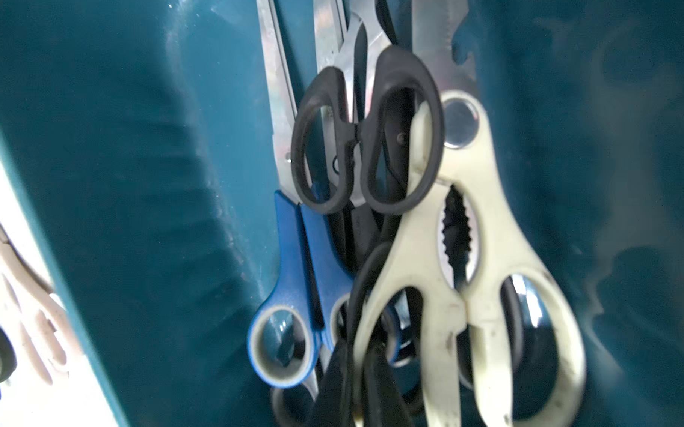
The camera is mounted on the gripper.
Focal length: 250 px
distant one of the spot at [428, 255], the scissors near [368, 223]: the scissors near [368, 223]
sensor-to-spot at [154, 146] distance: 12 centimeters
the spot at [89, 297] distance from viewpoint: 9 centimeters
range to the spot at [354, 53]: 10 centimeters
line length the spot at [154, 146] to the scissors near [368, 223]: 11 centimeters
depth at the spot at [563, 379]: 9 centimeters
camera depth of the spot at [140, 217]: 11 centimeters
